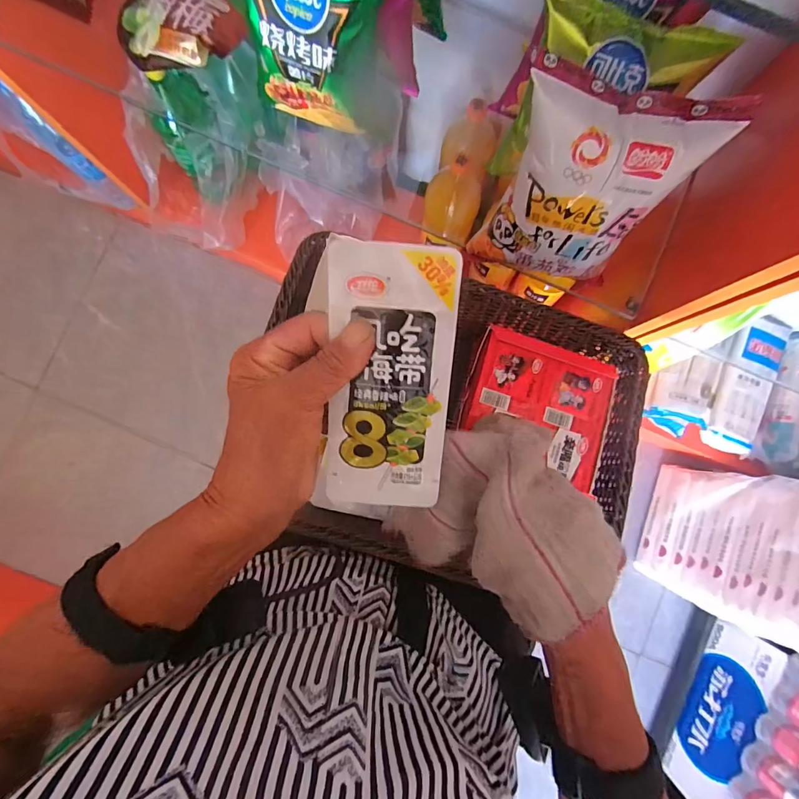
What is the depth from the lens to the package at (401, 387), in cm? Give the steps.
Opposite edges: (394, 244), (375, 505)
Physical size across the view ≈ 14.8 cm
Size in pixels = √((394 - 375)² + (505 - 244)²) = 262 px
Focal length ≈ 430 px
Distance = focal length × physical size / size in pixels = 430 × 14.8 / 262 = 24.3 cm
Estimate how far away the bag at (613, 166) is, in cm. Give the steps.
Opposite edges: (467, 250), (759, 101)
Physical size across the view ≈ 31.2 cm
Size in pixels = √((759 - 467)² + (250 - 101)²) = 328 px
Distance = focal length × physical size / size in pixels = 430 × 31.2 / 328 = 40.9 cm
